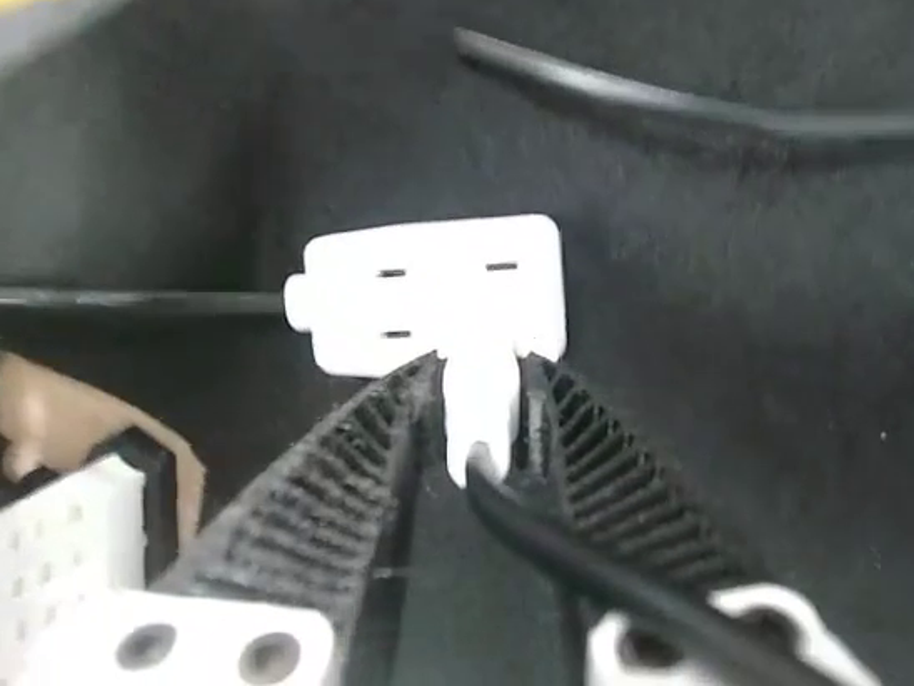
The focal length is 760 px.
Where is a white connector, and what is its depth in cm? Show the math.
Location: (469, 289)
Opposite edges: (317, 362), (565, 345)
Size in the image = √((565 − 317)² + (362 − 345)²) = 249 px
True size ≈ 5.1 cm
Distance from the camera = focal length × true size / size in the image = 760 × 5.1 / 249 = 15.6 cm
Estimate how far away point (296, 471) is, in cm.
9.9
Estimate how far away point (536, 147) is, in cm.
15.4
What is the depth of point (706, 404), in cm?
15.6
